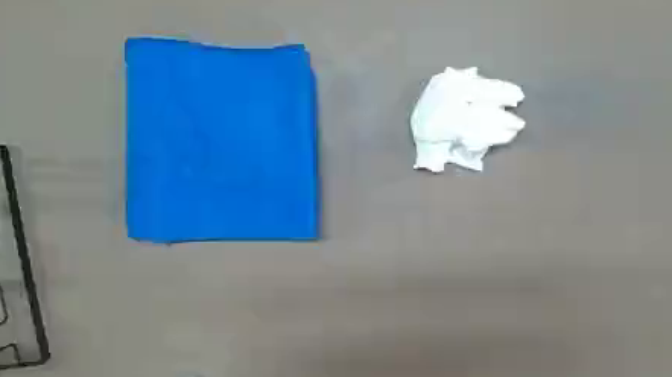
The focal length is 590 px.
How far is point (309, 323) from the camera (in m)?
0.61
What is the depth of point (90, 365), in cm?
62.0
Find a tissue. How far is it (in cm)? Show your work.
Position in the image: (459, 116)
Edge pixels: (411, 120), (522, 120)
Apparent size = 522 − 411 = 111 px
Real size ≈ 10.5 cm
Depth = focal length × real size ÷ apparent size = 590 × 10.5 ÷ 111 = 55.8 cm
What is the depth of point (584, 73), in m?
0.57
